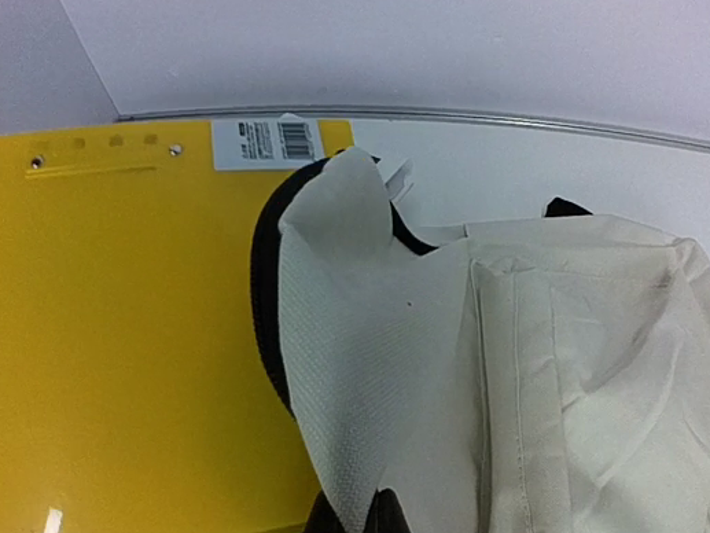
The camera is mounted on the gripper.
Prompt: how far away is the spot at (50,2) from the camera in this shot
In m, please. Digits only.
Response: 0.533

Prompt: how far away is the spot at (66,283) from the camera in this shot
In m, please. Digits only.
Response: 0.218

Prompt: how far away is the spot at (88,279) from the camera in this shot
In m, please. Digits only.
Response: 0.222

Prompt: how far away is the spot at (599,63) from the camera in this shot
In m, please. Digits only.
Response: 0.463

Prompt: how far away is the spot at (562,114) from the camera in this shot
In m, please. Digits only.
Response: 0.533

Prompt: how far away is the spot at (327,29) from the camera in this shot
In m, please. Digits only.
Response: 0.529

